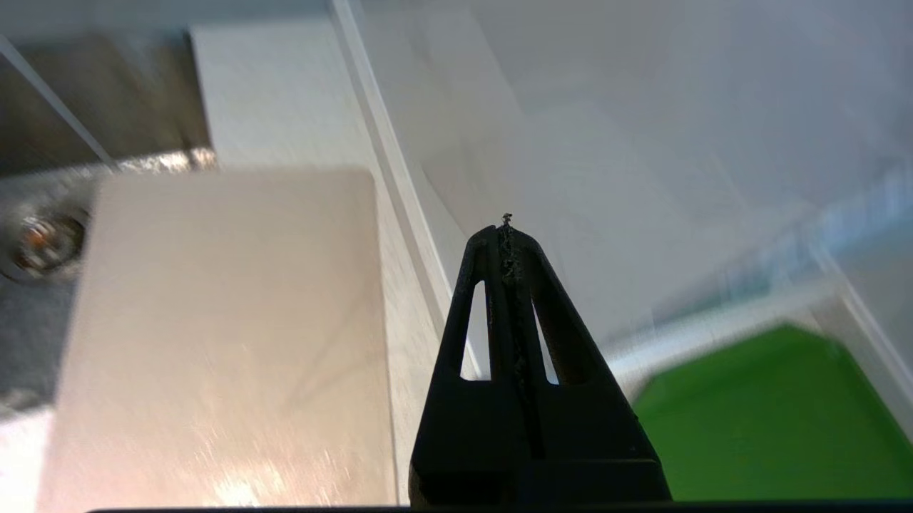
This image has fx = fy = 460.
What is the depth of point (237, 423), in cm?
37.4
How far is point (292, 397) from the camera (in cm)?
38.9
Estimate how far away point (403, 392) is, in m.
0.41
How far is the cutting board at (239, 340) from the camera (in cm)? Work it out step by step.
Physical size ≈ 25.8 cm
Opposite edges: (67, 345), (383, 336)
Apparent size = √((383 - 67)² + (345 - 336)²) = 316 px
Depth = focal length × physical size / apparent size = 460 × 25.8 / 316 = 37.6 cm
